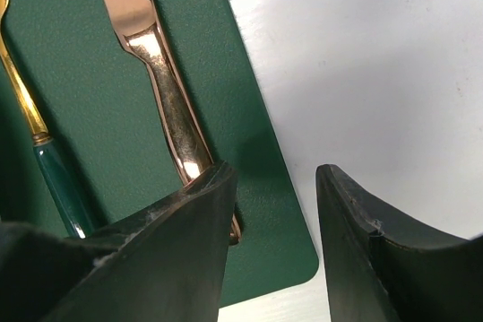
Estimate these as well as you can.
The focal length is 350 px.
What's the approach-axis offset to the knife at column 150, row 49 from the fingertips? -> Roughly 4 centimetres
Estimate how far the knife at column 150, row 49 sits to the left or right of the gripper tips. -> 5 centimetres left
